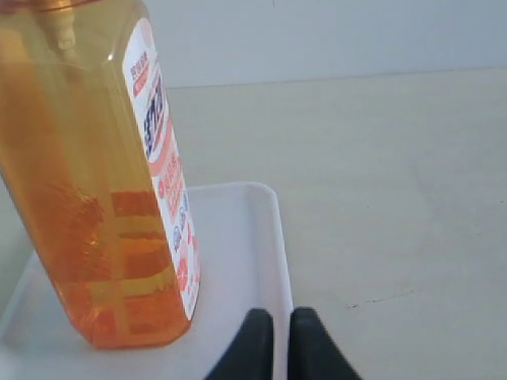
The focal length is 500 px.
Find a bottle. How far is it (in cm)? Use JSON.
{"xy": [62, 82], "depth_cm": 22.4}
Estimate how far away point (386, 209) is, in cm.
44.3
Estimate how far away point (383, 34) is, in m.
0.654
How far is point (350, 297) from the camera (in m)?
0.361
